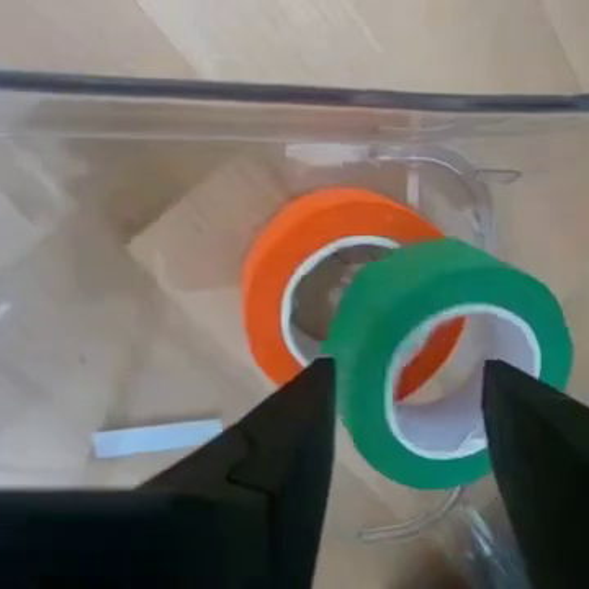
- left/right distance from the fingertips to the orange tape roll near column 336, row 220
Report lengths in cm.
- Best guess: 2 cm left.
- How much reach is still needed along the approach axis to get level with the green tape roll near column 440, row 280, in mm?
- The green tape roll near column 440, row 280 is 8 mm ahead.
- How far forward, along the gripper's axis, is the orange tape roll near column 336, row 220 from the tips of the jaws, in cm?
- 4 cm in the pointing direction.
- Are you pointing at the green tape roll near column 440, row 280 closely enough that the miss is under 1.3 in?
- Yes.
